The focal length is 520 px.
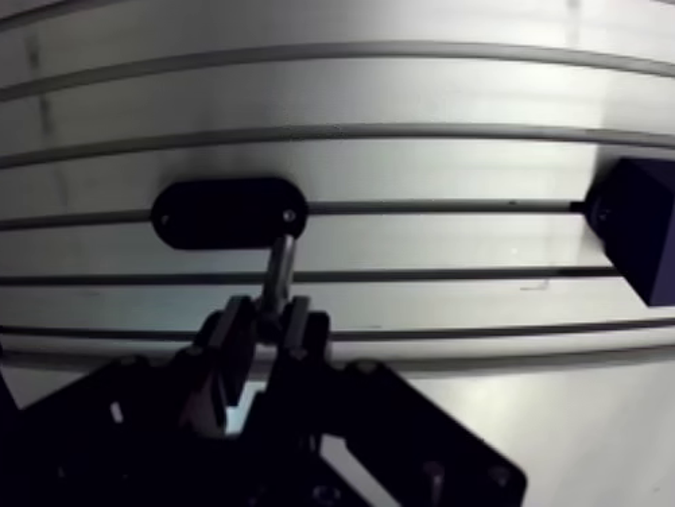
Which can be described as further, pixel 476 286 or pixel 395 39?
pixel 476 286

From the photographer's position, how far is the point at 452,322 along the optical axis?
364 millimetres

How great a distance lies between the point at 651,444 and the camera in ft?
1.34

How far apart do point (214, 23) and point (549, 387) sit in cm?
35.6

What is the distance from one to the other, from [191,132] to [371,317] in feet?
0.58

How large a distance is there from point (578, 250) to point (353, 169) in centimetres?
16.6

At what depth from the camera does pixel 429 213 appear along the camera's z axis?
1.077 ft

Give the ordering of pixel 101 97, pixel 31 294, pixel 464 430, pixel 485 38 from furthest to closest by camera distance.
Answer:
1. pixel 31 294
2. pixel 101 97
3. pixel 485 38
4. pixel 464 430

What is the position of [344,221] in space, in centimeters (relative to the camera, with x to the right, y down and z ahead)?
(0.4, -2.0, 33.4)

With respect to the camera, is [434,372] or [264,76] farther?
[434,372]

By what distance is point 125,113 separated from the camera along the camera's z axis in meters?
0.30

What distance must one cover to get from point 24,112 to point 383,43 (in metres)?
0.25

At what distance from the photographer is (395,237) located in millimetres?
337

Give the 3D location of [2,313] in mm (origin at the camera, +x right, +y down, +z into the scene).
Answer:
(-299, 51, 386)

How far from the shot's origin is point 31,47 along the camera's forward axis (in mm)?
284

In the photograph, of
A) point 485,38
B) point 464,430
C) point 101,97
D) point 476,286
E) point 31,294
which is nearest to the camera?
point 464,430

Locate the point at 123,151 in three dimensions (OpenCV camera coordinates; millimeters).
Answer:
(-144, -69, 321)

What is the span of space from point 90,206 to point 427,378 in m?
0.28

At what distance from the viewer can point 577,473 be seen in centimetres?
42.7

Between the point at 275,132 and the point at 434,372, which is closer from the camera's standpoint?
the point at 275,132

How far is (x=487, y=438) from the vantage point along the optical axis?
0.41 meters

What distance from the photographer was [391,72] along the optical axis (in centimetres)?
28.8

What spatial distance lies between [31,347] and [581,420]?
1.607ft
